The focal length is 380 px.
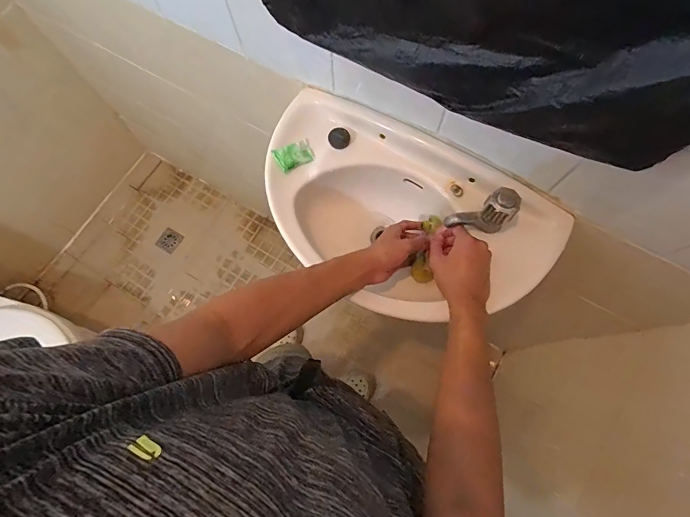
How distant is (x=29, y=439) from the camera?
0.584 ft

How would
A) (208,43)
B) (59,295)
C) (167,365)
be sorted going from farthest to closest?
(59,295)
(208,43)
(167,365)

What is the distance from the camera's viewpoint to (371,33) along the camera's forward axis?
459mm

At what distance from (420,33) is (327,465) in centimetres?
44.7

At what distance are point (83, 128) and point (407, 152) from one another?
1.506m

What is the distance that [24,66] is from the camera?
1255mm

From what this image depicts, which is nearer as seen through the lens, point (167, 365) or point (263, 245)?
point (167, 365)

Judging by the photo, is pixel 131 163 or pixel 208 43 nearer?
pixel 208 43

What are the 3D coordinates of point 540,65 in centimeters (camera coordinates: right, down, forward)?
(19.9, -19.7, 38.5)

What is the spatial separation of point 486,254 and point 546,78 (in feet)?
0.821

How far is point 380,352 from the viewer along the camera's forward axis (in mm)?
1577

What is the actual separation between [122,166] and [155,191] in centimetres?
18.0

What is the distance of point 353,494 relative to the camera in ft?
0.939

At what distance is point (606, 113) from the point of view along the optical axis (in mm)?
375

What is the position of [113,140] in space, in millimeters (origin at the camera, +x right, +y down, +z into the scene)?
(-1019, -521, 1666)

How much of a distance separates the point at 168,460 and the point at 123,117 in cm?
182.5

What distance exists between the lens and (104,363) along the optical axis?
10.20 inches

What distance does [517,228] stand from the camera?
0.617 meters

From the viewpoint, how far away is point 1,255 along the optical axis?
4.891 ft

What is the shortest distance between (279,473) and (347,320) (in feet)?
4.513

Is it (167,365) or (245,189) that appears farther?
(245,189)

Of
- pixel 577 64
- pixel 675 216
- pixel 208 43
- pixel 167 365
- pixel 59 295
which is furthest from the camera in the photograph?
pixel 59 295

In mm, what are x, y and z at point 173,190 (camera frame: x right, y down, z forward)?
(-820, -325, 1808)
